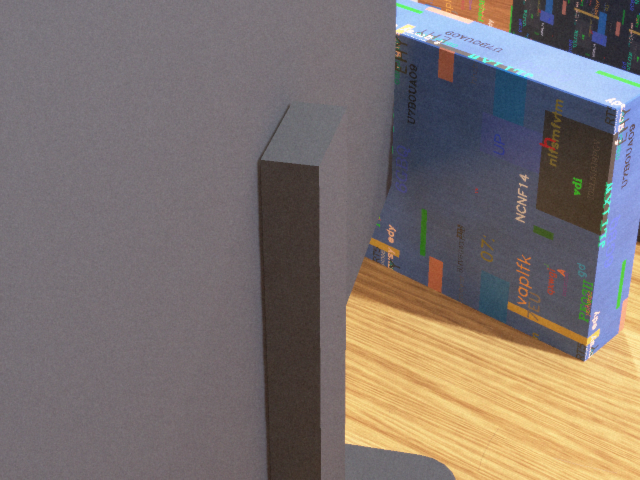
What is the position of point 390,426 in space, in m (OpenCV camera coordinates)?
(0.044, 0.117, 0.839)

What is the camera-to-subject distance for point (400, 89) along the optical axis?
90.4 centimetres

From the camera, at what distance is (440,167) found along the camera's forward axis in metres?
0.909

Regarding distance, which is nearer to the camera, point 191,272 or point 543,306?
point 191,272

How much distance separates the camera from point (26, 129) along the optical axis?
330 mm

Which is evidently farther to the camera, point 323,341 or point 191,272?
point 323,341

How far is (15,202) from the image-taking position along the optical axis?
1.078 feet

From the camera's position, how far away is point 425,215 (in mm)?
938

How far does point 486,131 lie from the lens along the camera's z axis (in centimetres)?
86.7

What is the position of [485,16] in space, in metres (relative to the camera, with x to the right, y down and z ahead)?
(0.196, -0.265, 1.589)

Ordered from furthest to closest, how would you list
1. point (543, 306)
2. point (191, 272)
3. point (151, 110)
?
point (543, 306) > point (191, 272) > point (151, 110)

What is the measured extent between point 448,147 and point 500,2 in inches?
28.20

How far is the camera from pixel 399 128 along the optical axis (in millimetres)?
920

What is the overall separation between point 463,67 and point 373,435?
24.1cm

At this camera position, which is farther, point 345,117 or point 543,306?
point 543,306

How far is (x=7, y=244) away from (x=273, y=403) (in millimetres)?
313

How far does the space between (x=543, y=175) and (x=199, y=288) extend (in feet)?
1.328

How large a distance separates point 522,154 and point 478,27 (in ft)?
0.319

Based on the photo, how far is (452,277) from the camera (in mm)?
946

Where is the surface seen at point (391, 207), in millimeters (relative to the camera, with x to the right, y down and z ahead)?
(51, -23, 959)

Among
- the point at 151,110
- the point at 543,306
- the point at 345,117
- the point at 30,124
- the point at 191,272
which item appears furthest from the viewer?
the point at 543,306

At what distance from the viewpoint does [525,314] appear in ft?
2.990

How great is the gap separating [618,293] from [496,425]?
0.431 ft
